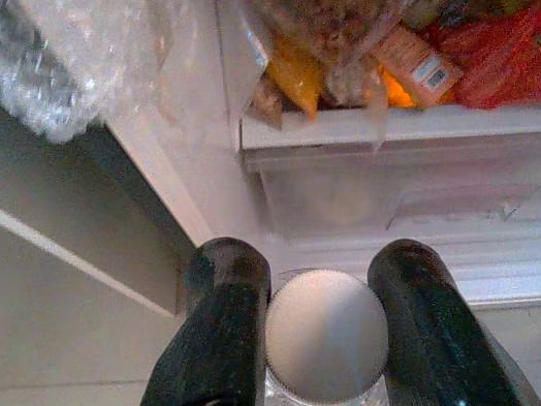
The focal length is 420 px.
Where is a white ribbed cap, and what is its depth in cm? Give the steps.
Location: (326, 325)
Endpoints: (326, 271), (326, 404)
Span in pixels = 404 - 271 = 133 px
Actual span: about 2.6 cm
Depth = focal length * actual span / span in pixels = 420 * 2.6 / 133 = 8.2 cm
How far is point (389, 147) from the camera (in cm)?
42.3
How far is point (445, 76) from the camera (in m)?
0.37
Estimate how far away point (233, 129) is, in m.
0.38
